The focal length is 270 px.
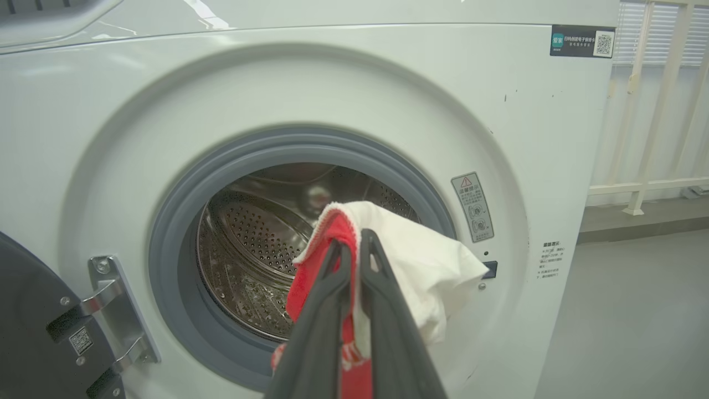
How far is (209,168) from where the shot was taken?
0.760 ft

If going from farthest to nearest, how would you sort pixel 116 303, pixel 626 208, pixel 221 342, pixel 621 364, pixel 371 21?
pixel 626 208, pixel 621 364, pixel 221 342, pixel 116 303, pixel 371 21

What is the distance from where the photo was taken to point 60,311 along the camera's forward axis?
200 mm

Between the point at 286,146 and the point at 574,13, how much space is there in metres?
0.271

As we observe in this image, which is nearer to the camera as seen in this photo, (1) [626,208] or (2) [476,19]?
(2) [476,19]

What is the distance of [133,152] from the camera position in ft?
0.723

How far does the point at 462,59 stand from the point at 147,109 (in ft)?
0.838

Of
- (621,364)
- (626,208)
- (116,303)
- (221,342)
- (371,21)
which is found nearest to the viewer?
(371,21)

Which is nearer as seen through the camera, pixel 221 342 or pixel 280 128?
pixel 280 128

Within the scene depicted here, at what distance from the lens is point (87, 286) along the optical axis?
0.802ft

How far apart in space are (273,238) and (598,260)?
1.262m

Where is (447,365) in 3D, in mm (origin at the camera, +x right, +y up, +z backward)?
(121, -227, -347)

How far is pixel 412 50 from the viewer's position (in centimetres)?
21.1

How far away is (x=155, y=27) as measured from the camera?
0.186m

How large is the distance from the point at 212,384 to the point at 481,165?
15.50 inches

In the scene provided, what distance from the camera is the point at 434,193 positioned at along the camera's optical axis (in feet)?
0.877

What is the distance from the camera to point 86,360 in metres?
0.216

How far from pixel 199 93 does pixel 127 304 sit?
0.225 m

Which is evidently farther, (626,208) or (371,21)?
(626,208)

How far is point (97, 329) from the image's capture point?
230mm

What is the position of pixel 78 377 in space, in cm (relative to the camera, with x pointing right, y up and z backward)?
(-23.0, -15.4, -20.6)

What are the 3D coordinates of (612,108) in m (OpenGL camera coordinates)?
(1.177, 0.386, -1.181)
